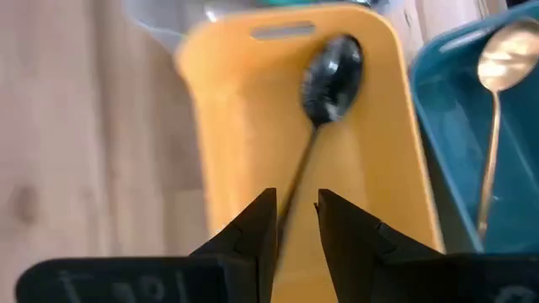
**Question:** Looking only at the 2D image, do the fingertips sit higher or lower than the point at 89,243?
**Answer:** higher

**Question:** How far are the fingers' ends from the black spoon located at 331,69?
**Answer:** 12.5 centimetres

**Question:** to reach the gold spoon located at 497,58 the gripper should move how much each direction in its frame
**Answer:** right: 15.9 centimetres, up: 4.9 centimetres, forward: 12.3 centimetres

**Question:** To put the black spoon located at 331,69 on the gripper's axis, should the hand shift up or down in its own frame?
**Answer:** up

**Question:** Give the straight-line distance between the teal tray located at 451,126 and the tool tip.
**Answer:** 21.3 centimetres

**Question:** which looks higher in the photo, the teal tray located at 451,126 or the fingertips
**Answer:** the teal tray located at 451,126

